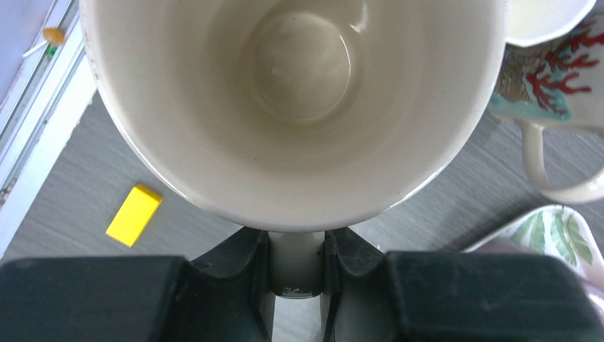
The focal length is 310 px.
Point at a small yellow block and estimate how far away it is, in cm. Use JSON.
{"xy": [141, 203], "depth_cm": 26.7}
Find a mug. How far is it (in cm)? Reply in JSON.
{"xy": [548, 95], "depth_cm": 20.6}
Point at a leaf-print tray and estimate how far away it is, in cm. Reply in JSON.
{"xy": [550, 231], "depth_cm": 31.3}
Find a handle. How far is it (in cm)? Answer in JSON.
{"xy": [584, 192], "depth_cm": 18.2}
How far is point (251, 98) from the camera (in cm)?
13.7
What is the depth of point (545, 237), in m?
0.314
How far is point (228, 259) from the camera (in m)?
0.080
